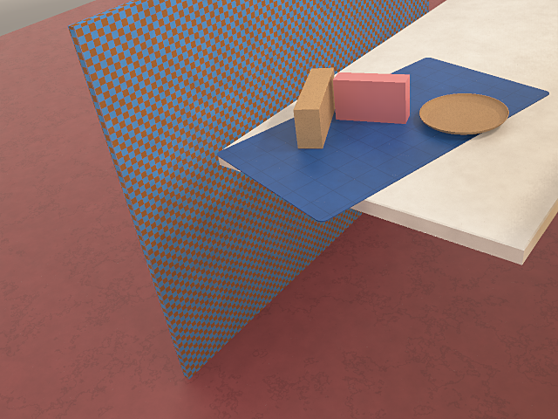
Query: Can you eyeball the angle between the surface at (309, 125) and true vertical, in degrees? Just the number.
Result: 0
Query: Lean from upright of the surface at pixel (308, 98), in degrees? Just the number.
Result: 90
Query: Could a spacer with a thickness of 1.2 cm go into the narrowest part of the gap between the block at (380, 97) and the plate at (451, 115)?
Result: Yes
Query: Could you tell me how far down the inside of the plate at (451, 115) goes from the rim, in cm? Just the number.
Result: 1.1
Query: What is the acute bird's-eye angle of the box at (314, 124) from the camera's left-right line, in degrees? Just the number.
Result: 78
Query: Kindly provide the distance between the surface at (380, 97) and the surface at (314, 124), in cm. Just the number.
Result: 14.1
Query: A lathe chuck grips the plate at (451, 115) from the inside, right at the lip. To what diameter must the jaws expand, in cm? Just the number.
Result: 14.9
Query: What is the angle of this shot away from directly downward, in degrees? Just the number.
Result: 55
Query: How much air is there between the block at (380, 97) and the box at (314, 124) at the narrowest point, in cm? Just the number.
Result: 0.8
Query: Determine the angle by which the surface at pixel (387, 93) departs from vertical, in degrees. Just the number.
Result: 0
